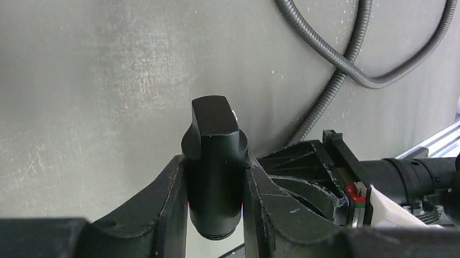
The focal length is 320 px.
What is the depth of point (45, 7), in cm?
19.9
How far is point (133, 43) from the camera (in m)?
0.238
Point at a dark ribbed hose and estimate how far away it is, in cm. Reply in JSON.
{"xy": [285, 3], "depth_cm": 30.2}
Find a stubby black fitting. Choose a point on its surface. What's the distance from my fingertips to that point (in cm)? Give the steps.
Where the fingertips would meet: at (216, 164), depth ≈ 14.9 cm
Stubby black fitting: at (214, 145), depth ≈ 10.8 cm
Forward = object depth - fingertip depth = 10.8 - 14.9 = -4.1 cm
Right of the fingertips ≈ -0.1 cm
Down from the fingertips ≈ -1.2 cm
Total distance = sqrt(forward^2 + right^2 + down^2) = sqrt((-4.1)^2 + (-0.1)^2 + (-1.2)^2) = 4.3 cm
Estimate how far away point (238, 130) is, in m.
0.109
